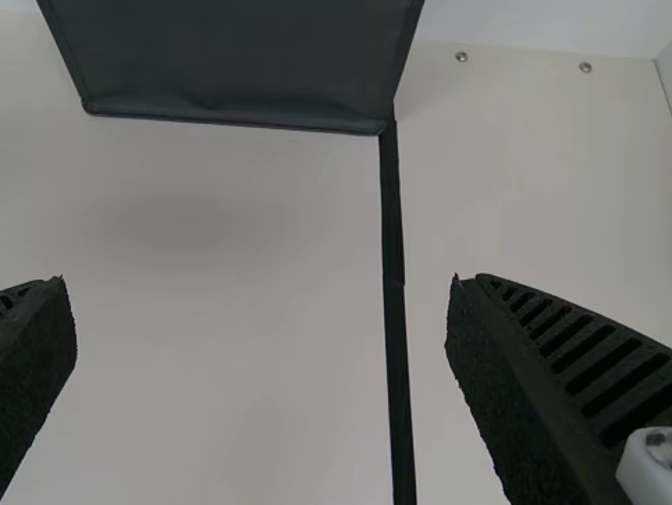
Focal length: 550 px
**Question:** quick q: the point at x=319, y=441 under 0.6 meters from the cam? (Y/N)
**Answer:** Y

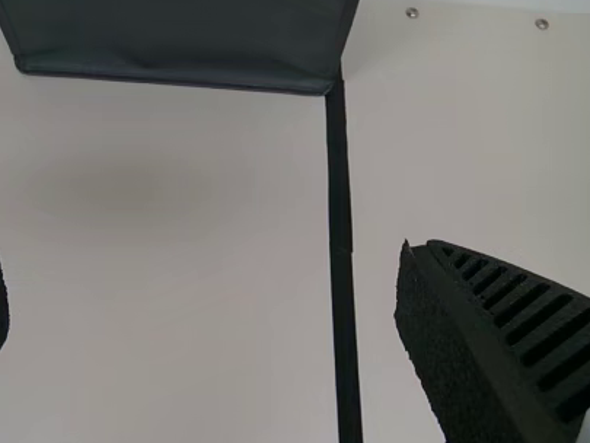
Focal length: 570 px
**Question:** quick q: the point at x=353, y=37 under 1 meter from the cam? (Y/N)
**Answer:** Y

